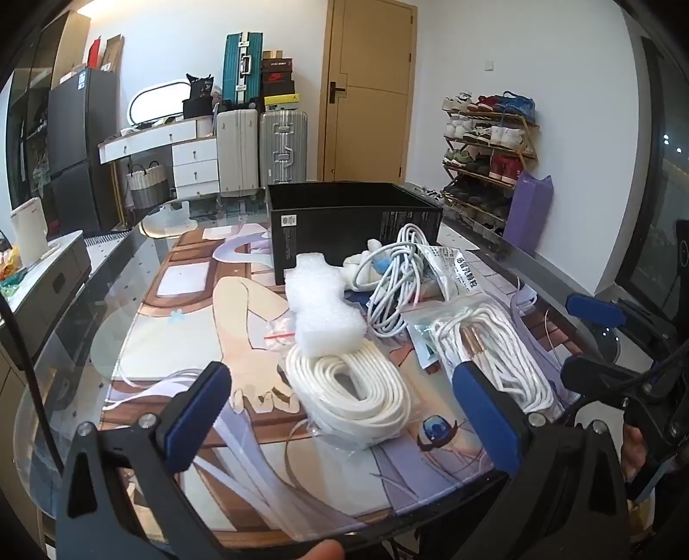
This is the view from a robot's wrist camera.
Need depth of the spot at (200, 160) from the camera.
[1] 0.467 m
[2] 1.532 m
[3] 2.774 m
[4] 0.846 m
[2]
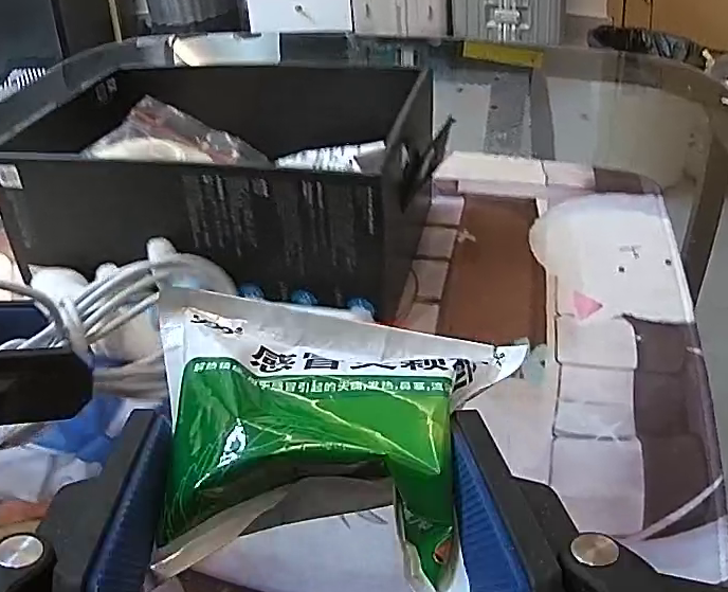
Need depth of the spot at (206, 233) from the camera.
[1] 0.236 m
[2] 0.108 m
[1]
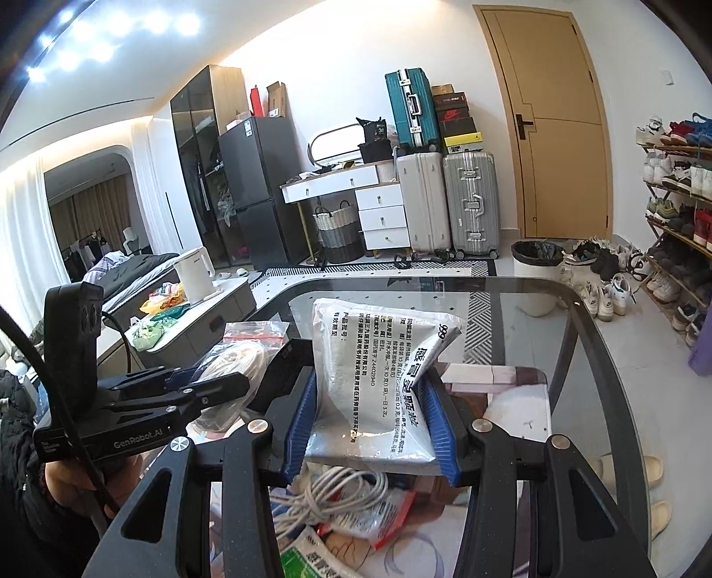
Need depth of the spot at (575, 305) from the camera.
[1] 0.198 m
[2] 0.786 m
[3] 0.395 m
[3]
